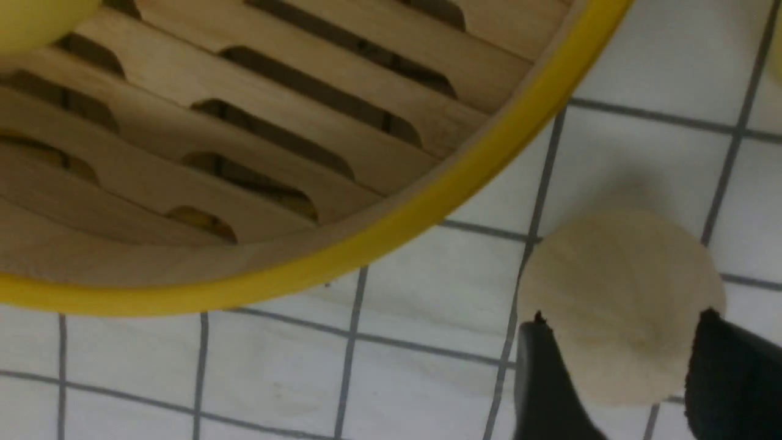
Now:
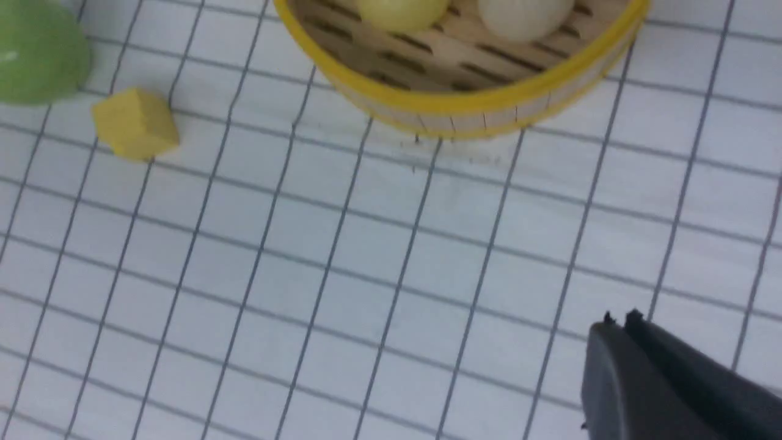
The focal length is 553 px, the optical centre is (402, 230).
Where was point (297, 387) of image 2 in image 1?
out of view
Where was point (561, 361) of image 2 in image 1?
out of view
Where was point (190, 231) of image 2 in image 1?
out of view
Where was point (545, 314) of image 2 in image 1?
out of view
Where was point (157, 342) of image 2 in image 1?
out of view
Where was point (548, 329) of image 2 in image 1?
out of view
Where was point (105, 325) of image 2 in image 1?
out of view
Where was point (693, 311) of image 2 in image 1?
out of view
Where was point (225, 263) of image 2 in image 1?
out of view
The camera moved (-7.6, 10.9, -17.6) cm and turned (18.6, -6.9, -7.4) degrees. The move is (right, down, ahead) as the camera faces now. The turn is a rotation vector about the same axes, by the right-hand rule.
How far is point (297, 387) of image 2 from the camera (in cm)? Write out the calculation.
Same point in image 1: out of view, so can't triangulate
Depth ≈ 37.0 cm
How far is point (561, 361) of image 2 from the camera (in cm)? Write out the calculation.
Same point in image 1: out of view, so can't triangulate
Depth ≈ 32.5 cm
